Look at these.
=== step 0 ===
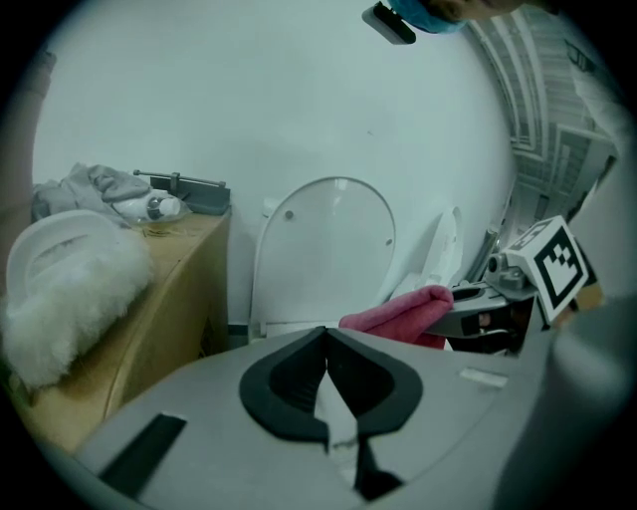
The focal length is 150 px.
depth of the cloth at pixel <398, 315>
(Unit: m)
Around 0.14 m
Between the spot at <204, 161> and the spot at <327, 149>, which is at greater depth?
The spot at <327, 149>
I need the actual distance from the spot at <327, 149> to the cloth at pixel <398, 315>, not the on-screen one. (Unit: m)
Around 0.53 m
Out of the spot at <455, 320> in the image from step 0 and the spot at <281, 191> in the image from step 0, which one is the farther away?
The spot at <281, 191> in the image from step 0
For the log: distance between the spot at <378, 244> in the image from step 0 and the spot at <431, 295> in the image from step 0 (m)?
Around 0.28 m
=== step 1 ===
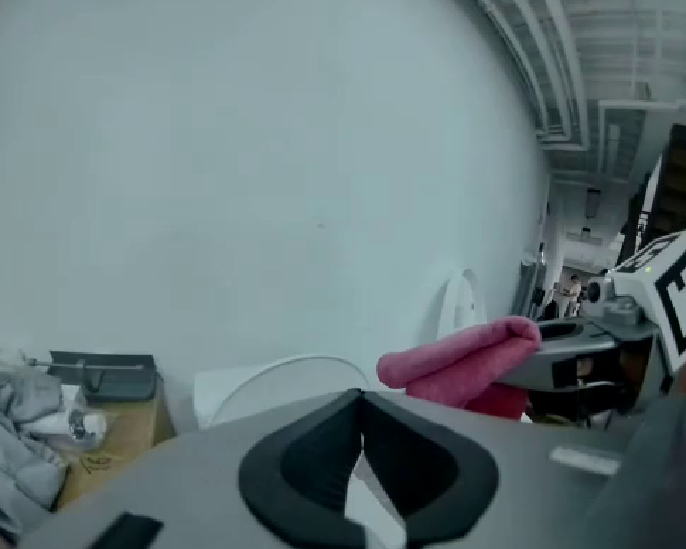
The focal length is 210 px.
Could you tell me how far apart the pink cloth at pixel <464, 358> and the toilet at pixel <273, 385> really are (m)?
Around 0.30 m
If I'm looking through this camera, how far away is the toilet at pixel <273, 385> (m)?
Around 0.32 m
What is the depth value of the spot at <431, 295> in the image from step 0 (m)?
Around 0.12 m
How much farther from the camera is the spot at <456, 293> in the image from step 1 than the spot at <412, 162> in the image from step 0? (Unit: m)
0.27 m
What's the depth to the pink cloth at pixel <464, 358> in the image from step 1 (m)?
Around 0.13 m
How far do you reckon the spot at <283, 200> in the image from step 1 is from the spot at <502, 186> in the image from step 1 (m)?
Around 1.42 m
